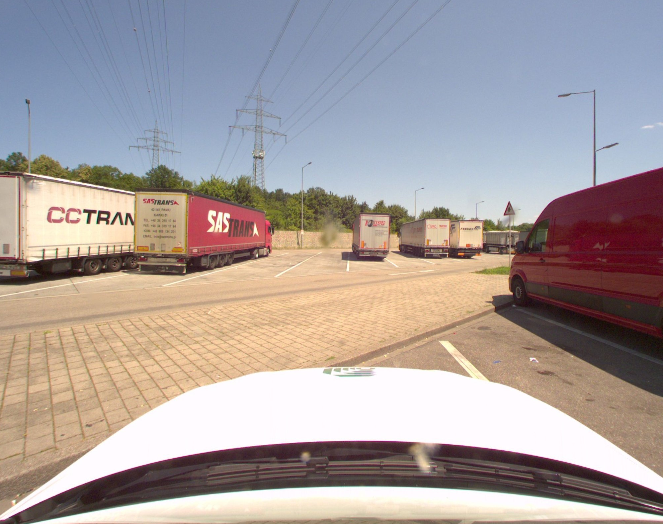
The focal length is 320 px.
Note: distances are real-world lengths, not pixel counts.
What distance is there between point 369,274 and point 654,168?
518 inches

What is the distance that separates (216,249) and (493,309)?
606 inches

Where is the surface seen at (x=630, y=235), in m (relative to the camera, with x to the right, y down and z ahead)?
(4.29, -0.38, 4.41)

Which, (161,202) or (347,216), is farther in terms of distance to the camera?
(347,216)

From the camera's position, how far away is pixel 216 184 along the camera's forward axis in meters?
44.4

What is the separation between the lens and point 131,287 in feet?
40.3

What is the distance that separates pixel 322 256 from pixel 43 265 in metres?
20.9

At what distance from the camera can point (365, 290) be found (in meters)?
9.79

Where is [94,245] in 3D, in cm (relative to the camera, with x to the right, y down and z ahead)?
(-1068, -78, 1502)

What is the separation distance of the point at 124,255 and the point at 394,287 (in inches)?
566

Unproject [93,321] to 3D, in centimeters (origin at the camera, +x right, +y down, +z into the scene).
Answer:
(-462, 113, 655)

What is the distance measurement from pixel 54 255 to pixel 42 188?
2556 millimetres

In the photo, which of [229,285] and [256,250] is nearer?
[229,285]

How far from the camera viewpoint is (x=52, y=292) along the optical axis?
11.1 metres

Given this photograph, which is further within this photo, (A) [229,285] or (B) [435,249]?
(B) [435,249]

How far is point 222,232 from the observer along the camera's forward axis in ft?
63.4

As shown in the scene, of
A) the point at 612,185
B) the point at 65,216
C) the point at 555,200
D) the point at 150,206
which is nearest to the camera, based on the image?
the point at 612,185

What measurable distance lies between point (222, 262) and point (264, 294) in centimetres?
1099

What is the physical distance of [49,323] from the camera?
6.55 metres

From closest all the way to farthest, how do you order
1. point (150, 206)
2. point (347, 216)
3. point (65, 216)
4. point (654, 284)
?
point (654, 284), point (65, 216), point (150, 206), point (347, 216)

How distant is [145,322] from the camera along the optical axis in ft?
19.5

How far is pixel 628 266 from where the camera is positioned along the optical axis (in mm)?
4416

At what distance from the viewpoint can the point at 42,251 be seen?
12633mm
